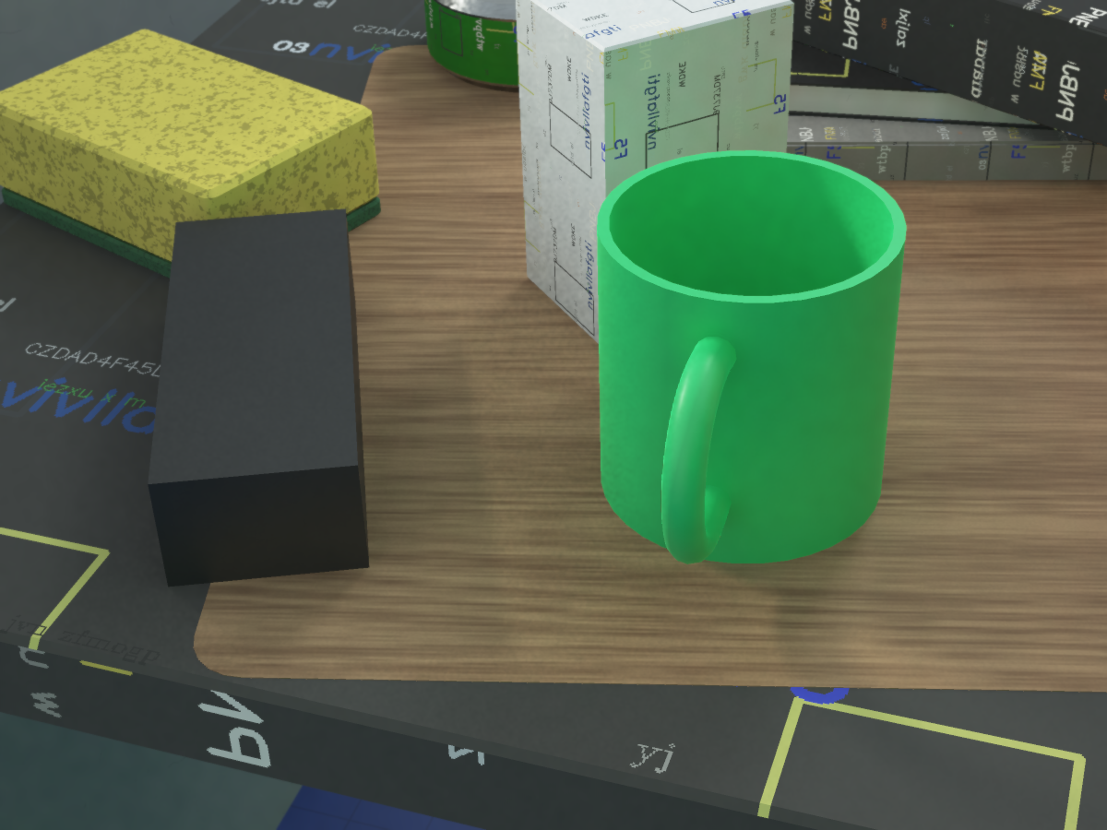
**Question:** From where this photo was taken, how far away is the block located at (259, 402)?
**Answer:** Roughly 47.0cm.

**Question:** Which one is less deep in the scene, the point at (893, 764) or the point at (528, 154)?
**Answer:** The point at (893, 764).

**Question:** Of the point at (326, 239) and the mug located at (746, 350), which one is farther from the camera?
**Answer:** The point at (326, 239).

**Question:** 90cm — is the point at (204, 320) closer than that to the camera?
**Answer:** Yes.

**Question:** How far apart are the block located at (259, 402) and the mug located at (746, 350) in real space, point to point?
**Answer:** Roughly 12.9cm.

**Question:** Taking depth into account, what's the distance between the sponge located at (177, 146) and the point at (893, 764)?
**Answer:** Roughly 30.3cm.

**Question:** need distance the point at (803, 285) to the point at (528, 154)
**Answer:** Roughly 10.3cm.

